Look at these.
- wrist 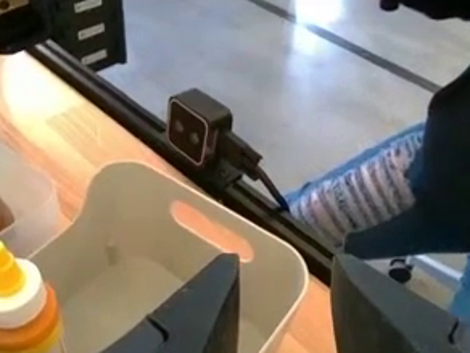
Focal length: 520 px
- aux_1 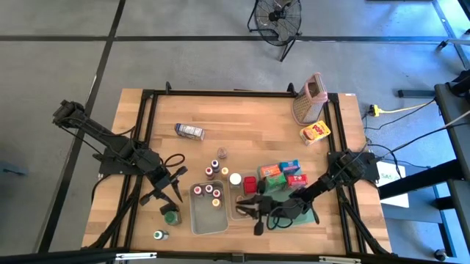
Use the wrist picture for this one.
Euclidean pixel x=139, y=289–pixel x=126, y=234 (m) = 0.04
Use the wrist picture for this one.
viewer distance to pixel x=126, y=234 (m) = 0.33
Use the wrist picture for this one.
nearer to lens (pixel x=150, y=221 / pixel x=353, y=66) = pixel x=150, y=221
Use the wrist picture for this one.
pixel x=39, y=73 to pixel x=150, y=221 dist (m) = 0.27
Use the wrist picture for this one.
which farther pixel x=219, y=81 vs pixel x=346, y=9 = pixel x=346, y=9
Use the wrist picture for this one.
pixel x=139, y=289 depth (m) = 0.33
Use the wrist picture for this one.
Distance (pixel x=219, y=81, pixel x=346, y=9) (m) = 0.97
